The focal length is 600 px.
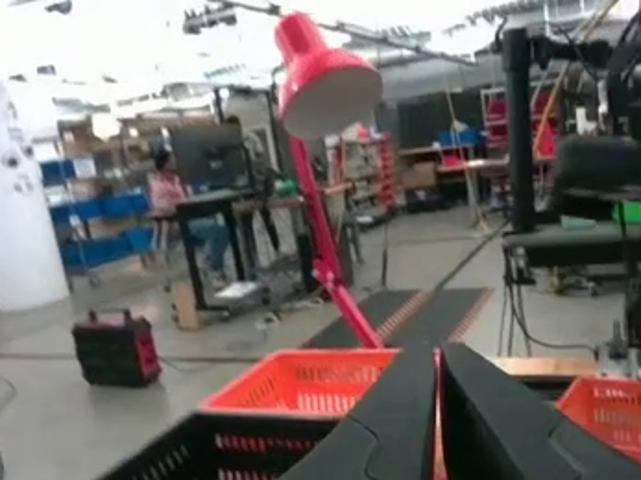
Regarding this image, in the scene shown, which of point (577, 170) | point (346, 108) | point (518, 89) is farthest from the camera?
point (518, 89)

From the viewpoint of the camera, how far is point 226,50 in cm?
539.7

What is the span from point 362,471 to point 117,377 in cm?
360.0

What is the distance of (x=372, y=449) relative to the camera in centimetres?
6.4

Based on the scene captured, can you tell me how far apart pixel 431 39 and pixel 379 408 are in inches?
209.17

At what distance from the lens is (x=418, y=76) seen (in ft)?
16.799

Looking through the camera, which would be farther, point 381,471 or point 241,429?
point 241,429

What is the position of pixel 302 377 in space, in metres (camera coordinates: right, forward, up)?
(-0.015, 0.518, -0.119)

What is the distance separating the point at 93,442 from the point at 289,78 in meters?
2.371

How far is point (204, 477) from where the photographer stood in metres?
0.421

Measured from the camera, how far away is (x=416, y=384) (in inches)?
3.26

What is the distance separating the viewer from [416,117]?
5.130m

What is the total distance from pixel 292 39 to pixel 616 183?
498mm

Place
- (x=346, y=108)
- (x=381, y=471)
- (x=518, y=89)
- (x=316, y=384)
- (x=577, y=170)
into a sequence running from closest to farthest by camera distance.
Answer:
(x=381, y=471) → (x=577, y=170) → (x=316, y=384) → (x=346, y=108) → (x=518, y=89)

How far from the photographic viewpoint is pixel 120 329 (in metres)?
3.375

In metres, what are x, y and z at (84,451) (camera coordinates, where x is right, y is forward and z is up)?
(-0.977, 2.559, -0.882)

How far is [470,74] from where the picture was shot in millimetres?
5065

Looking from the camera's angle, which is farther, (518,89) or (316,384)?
(518,89)

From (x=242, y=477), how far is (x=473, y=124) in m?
5.003

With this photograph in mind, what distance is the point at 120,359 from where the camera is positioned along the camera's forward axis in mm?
3390

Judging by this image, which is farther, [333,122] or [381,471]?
[333,122]

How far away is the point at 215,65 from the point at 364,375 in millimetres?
5278

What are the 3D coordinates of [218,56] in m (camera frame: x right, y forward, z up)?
(-0.870, 5.404, 1.604)
